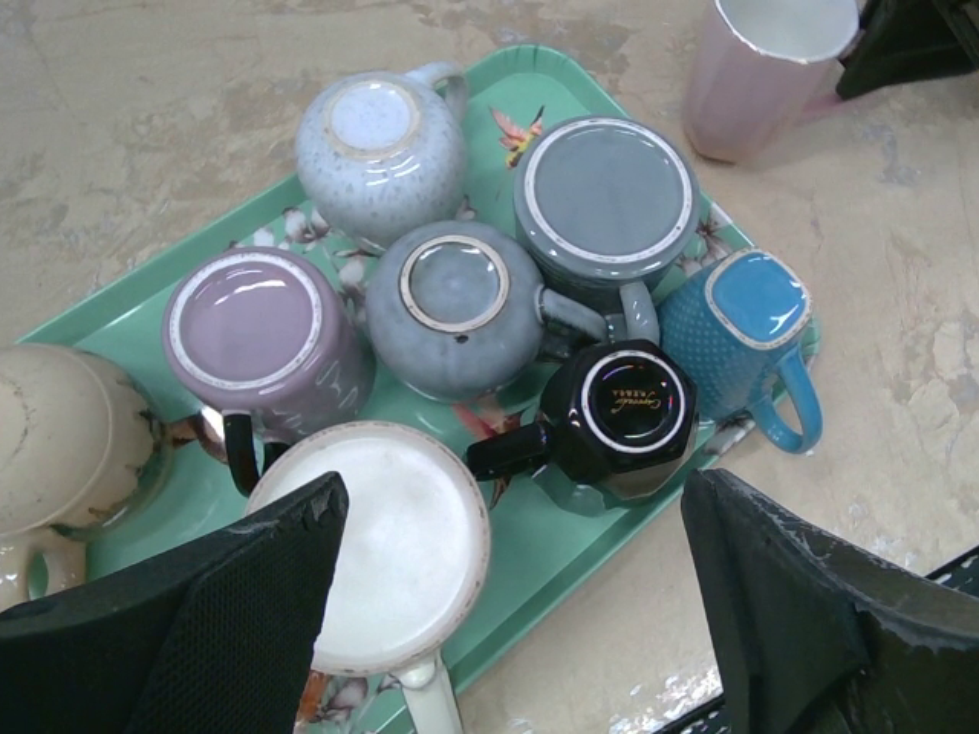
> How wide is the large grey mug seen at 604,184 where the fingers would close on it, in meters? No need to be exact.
Close to 0.09 m.
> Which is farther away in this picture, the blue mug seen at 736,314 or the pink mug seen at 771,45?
My answer is the pink mug.
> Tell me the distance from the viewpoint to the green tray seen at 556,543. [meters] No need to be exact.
The camera is 0.38 m from the green tray seen at 556,543.
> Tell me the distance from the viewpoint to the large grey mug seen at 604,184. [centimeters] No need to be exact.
It's 36 cm away.
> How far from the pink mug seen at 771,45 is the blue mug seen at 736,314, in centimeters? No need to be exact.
About 20 cm.
